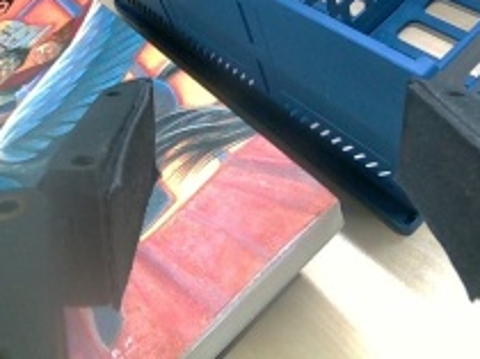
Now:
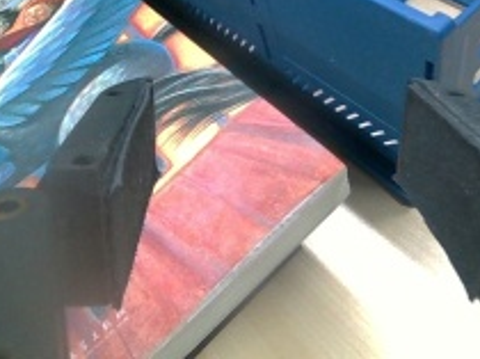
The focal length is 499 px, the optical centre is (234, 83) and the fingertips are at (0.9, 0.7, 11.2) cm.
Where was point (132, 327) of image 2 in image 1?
[139, 355]
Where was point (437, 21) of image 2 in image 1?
[422, 64]
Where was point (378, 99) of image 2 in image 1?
[371, 134]
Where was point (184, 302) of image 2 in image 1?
[188, 331]
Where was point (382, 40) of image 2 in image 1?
[372, 80]
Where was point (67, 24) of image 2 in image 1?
[75, 61]
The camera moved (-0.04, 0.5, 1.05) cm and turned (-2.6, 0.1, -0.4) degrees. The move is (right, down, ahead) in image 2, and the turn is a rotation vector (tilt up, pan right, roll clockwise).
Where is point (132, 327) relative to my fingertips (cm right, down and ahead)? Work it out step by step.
In image 1: (139, 355)
Lens distortion: small
Corrected for the turn = (139, 355) rotated by (2.6, -0.1, 0.4) degrees = (139, 326)
Shift in x = 139 − 132 = 7 px, too small to triangulate
Estimated depth ≈ 12.5 cm
Right of the camera = (x − centre x) × depth ÷ focal length = (132 − 234) × 12.5 ÷ 499 = -2.6 cm
Down from the camera = (y − centre y) × depth ÷ focal length = (327 − 83) × 12.5 ÷ 499 = 6.1 cm
From the fingertips = (right, down, depth) − fingertips = (-2.6, 6.1, 12.5) − (0.9, 0.7, 11.2) = (-3.5, 5.4, 1.3) cm
Would the fingertips close on that exact spot? no
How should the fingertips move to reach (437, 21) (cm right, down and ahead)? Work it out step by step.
In image 1: (422, 64)
Lens distortion: small
Corrected for the turn = (422, 64) rotated by (2.6, -0.1, 0.4) degrees = (422, 43)
Shift in y = 43 − 21 = 22 px
Pixels from centre = 43 − 83 = -40 px
Depth = (focal length × move down − pixels from centre × move ahead) ÷ shift = (499 × 0.5 − (-40) × 1.05) ÷ 22 = (249.5 − (-42)) ÷ 22 = 291.5 ÷ 22 = 13.2 cm
Right of the camera = (x − centre x) × depth ÷ focal length = (437 − 234) × 13.2 ÷ 499 = 5.4 cm
Down from the camera = (y − centre y) × depth ÷ focal length = (21 − 83) × 13.2 ÷ 499 = -1.6 cm
From the fingertips = (right, down, depth) − fingertips = (5.4, -1.6, 13.2) − (0.9, 0.7, 11.2) = (4.5, -2.3, 2.0) cm
Would the fingertips close on that exact spot? no
